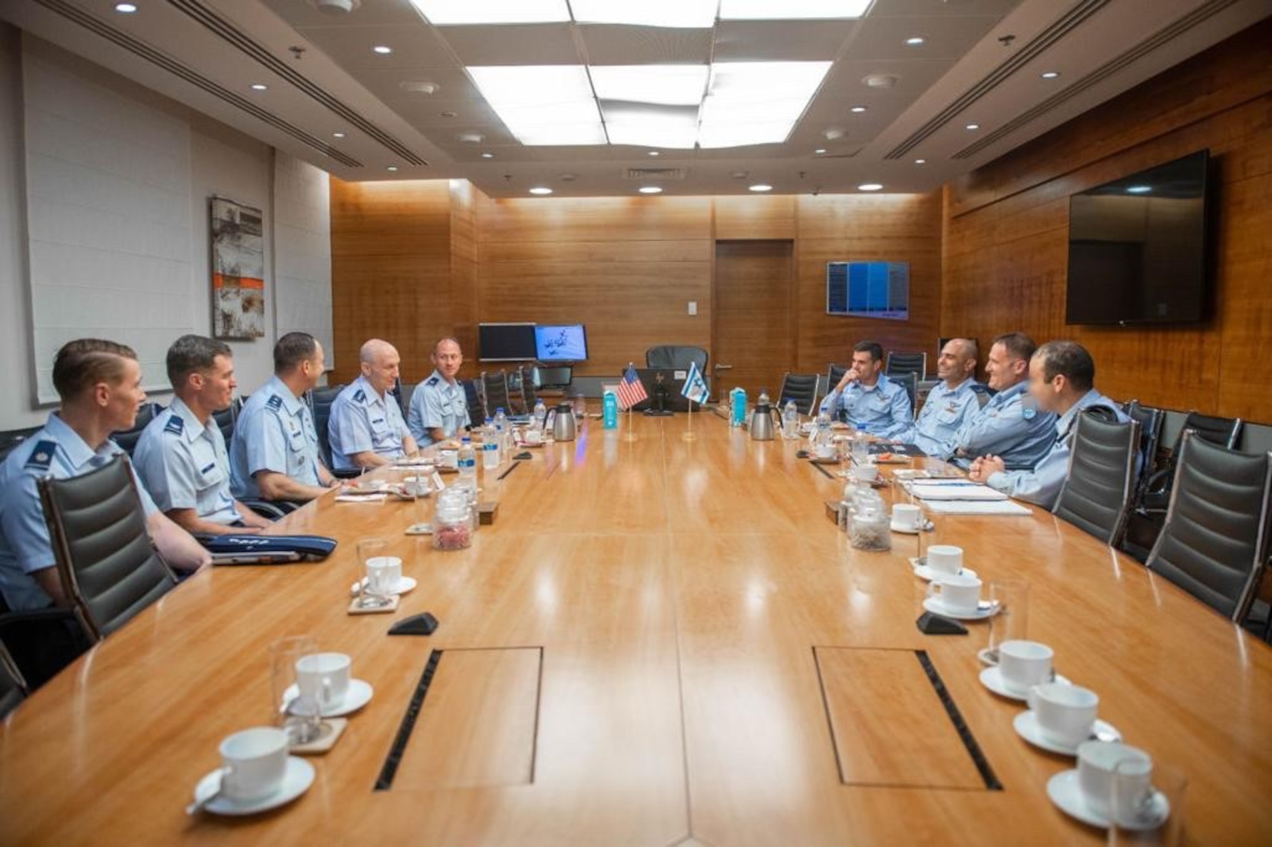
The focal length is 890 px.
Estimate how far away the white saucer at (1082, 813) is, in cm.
112.9
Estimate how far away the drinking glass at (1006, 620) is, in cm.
162.2
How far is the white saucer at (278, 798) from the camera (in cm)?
117.1
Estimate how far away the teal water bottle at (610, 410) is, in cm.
577.7
